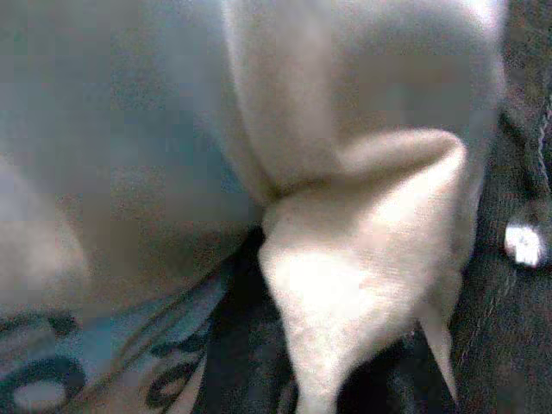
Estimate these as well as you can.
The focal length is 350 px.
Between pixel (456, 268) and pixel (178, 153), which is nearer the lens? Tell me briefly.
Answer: The closer one is pixel (178, 153).
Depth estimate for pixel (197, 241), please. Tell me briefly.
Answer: Close to 2.6 inches.
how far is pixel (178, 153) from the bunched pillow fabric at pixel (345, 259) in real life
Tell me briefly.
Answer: Somewhere around 1.2 inches.
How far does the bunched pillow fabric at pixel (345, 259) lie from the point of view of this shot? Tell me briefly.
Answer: 2.2 inches from the camera.
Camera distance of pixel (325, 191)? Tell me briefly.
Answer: 2.4 inches from the camera.
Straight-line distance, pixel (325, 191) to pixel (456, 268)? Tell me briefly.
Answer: It comes to 1.8 inches.
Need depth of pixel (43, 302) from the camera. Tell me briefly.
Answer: Somewhere near 2.4 inches.
